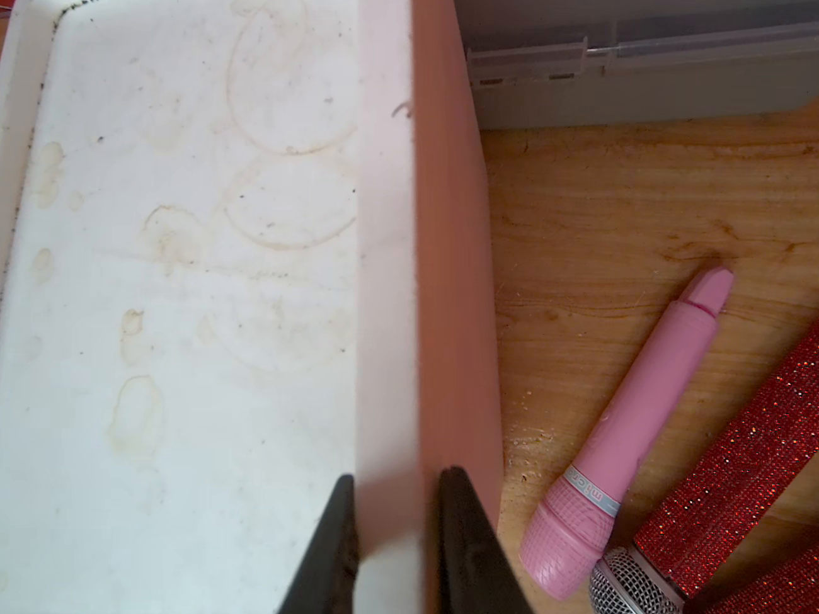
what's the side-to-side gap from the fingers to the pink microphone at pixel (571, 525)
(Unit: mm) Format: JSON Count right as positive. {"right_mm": 107}
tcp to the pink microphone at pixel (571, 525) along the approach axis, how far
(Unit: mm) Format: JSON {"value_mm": 112}
